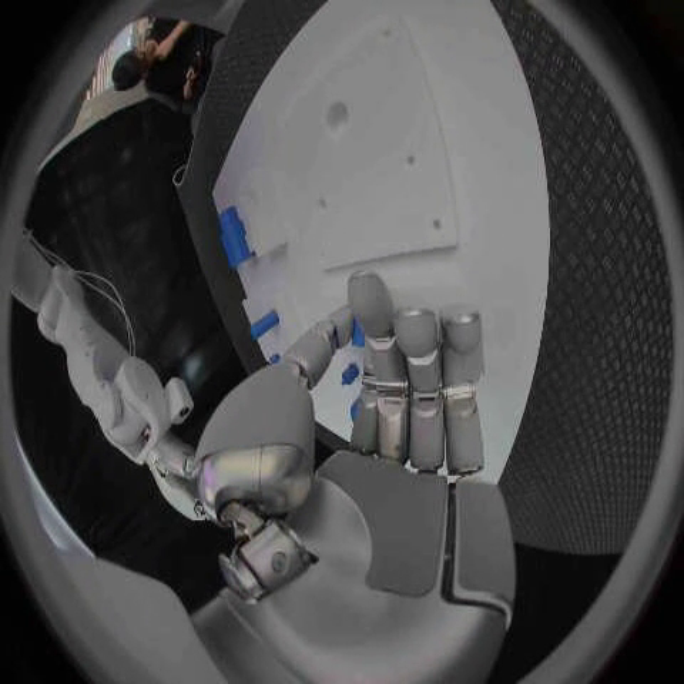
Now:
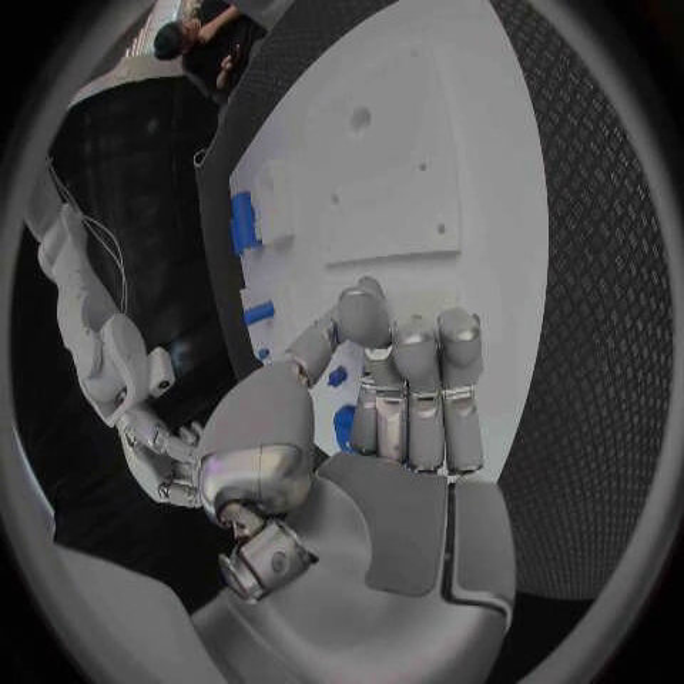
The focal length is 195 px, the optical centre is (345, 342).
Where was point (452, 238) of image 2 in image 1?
[449, 233]
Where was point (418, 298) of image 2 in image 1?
[419, 296]
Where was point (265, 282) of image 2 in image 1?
[266, 292]
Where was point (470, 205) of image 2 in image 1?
[466, 196]
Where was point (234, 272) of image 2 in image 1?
[233, 285]
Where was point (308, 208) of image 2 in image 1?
[297, 215]
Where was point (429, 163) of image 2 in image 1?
[417, 156]
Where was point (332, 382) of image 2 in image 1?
[346, 380]
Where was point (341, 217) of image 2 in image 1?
[331, 222]
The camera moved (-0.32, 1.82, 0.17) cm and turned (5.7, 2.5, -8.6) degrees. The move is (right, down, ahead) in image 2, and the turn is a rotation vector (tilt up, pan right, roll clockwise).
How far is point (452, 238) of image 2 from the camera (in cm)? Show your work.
In image 1: (449, 233)
Lens distortion: too large to triangulate
Estimated depth ≈ 9.3 cm
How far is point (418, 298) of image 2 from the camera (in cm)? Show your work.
In image 1: (419, 296)
Lens distortion: too large to triangulate
Estimated depth ≈ 12.2 cm
